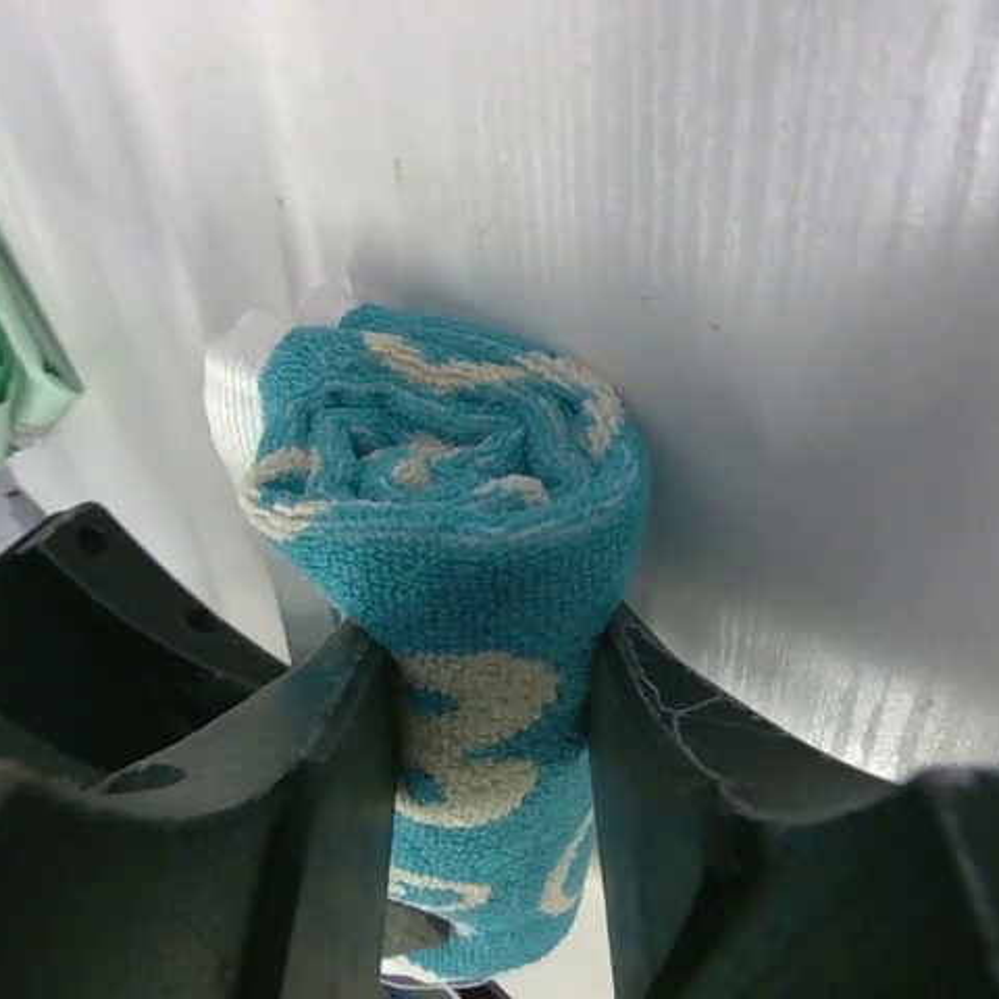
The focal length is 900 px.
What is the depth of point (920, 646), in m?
0.115
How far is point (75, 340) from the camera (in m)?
0.336
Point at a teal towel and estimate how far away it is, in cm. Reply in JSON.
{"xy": [458, 490], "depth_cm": 12.4}
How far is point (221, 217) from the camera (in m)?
0.203
